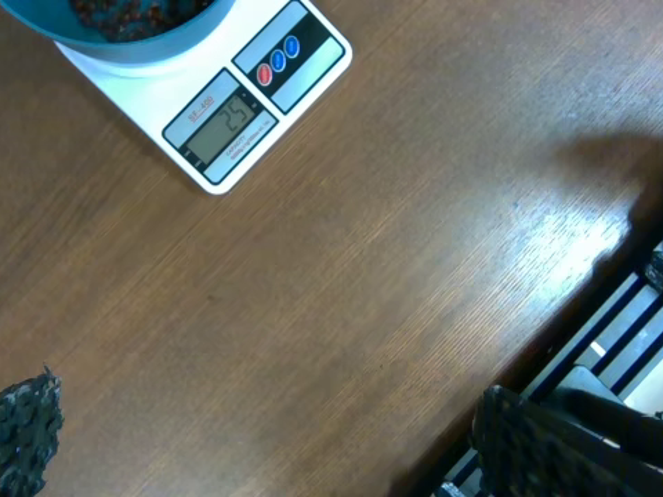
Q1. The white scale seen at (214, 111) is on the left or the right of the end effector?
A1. left

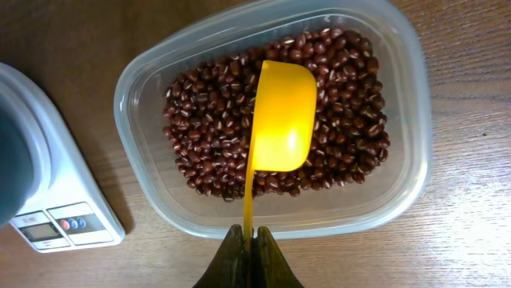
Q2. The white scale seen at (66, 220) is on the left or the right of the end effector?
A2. left

